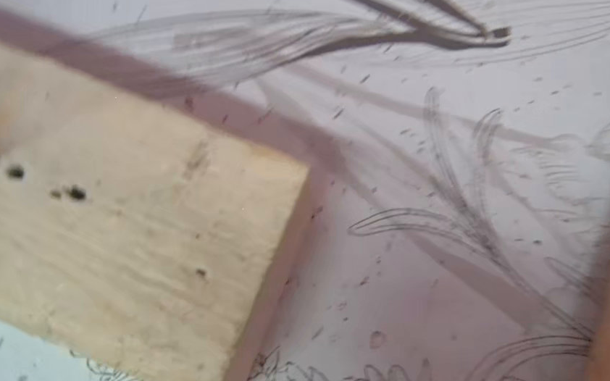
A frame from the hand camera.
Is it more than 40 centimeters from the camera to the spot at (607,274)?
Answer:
No
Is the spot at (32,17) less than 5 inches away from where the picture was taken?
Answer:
No
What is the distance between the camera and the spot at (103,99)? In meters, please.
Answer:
0.184 meters
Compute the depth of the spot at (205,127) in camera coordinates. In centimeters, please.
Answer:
17.8 centimeters
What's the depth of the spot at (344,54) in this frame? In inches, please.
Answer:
9.0 inches
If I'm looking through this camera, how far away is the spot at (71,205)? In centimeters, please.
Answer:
17.2 centimeters
